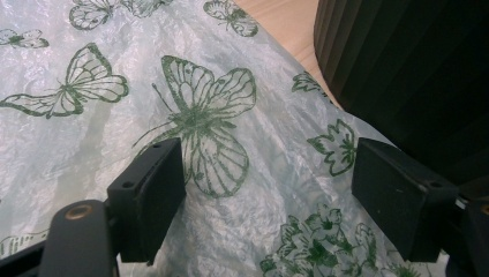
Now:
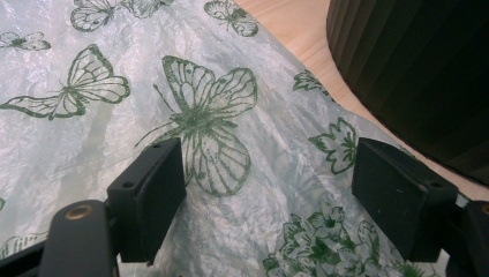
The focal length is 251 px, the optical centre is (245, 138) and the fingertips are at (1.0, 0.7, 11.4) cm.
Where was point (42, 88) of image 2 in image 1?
[39, 86]
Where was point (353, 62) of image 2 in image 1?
[339, 71]
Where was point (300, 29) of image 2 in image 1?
[287, 36]
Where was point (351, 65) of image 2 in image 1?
[337, 73]
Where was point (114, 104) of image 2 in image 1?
[113, 103]
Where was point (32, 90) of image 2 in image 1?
[30, 88]
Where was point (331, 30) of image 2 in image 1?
[318, 36]
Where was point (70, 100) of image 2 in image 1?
[68, 99]
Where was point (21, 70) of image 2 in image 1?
[18, 68]
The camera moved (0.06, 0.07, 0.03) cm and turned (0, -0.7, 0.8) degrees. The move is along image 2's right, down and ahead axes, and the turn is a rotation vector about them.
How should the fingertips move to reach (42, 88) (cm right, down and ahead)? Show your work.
Match in image 1: (39, 86)
Lens distortion: small
Without the rotation = (39, 86) rotated by (0, 0.7, -0.8) degrees = (43, 89)
Shift in x = 43 − 42 = 1 px, too small to triangulate
Depth by eye ≈ 13.2 cm
Right of the camera = (x − centre x) × depth / focal length = (42 − 245) × 13.2 / 251 = -10.7 cm
Down from the camera = (y − centre y) × depth / focal length = (88 − 138) × 13.2 / 251 = -2.6 cm
From the fingertips = (right, down, depth) − fingertips = (-10.7, -2.6, 13.2) − (1.0, 0.7, 11.4) = (-11.7, -3.3, 1.8) cm
If I closed now, would that point be between the fingertips? no
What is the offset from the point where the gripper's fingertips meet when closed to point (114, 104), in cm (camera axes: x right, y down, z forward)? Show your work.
Match in image 1: (113, 103)
Lens distortion: small
Without the rotation = (113, 103) rotated by (0, 0.7, -0.8) degrees = (116, 105)
Shift in x = 116 − 114 = 2 px, too small to triangulate
Depth by eye ≈ 12.7 cm
Right of the camera = (x − centre x) × depth / focal length = (114 − 245) × 12.7 / 251 = -6.6 cm
Down from the camera = (y − centre y) × depth / focal length = (104 − 138) × 12.7 / 251 = -1.7 cm
From the fingertips = (right, down, depth) − fingertips = (-6.6, -1.7, 12.7) − (1.0, 0.7, 11.4) = (-7.6, -2.4, 1.3) cm
If I closed now, would that point be between the fingertips? no
